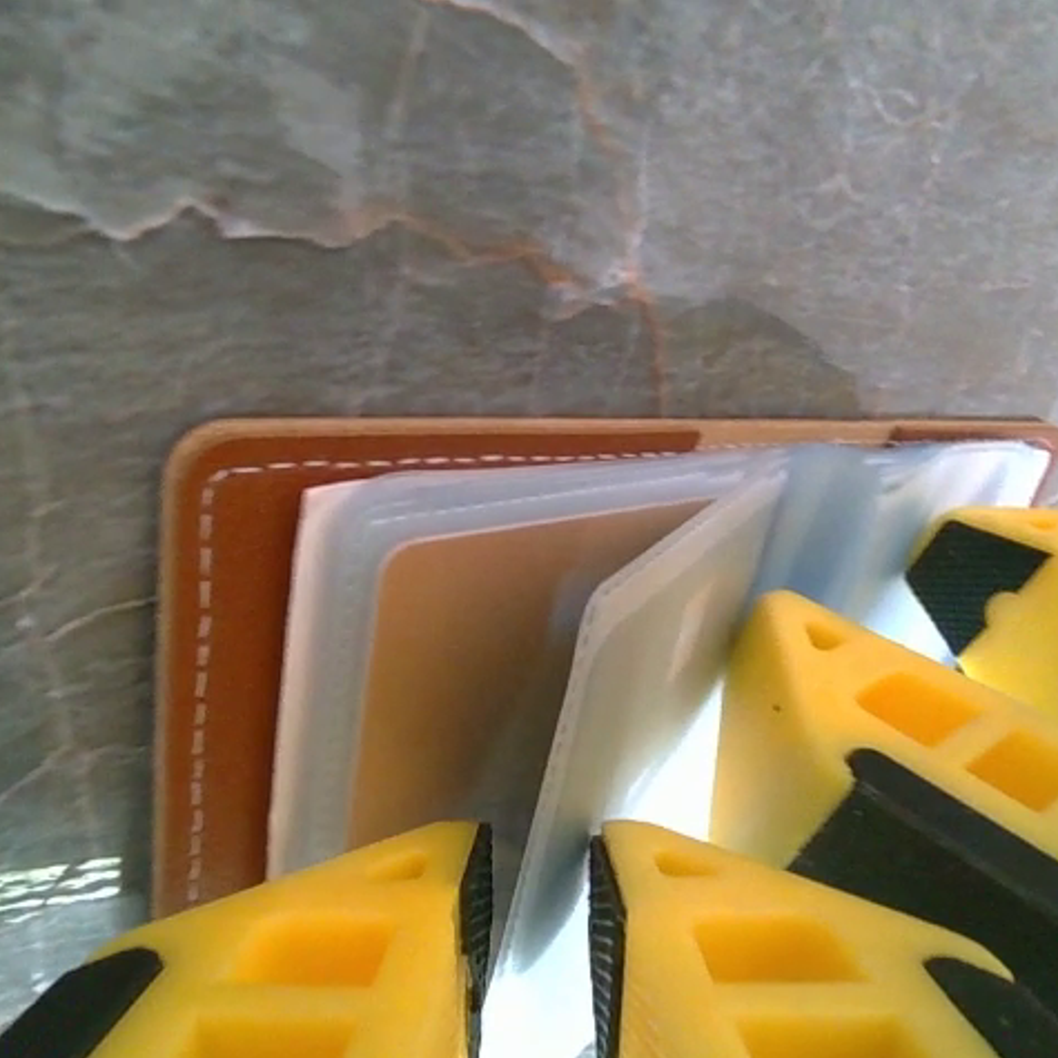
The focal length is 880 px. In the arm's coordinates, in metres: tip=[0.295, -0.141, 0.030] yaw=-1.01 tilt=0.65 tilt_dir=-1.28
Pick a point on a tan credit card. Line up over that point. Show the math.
Tan credit card: pixel (439, 689)
Going straight down, the gripper lands at: (490, 800)
Offset right in the image ≈ -0.004 m
Offset up in the image ≈ 0.019 m
Image right, in the arm's axes = (cos(yaw), sin(yaw)) = (cos(-1.01), sin(-1.01)) = (0.532, -0.847)
Image up, in the arm's axes = (-sin(yaw), cos(yaw)) = (0.847, 0.532)
Move = offset right × image right + offset up × image up = -0.004 × (0.532, -0.847) + 0.019 × (0.847, 0.532) = (0.014, 0.013) m
Target = tip + move = (0.295, -0.141) + (0.014, 0.013) = (0.309, -0.128) m
Distance to move = √(0.014² + 0.013²) = 0.019 m
Lined up already (within 0.02 m)? 0.019 < 0.02, so yes
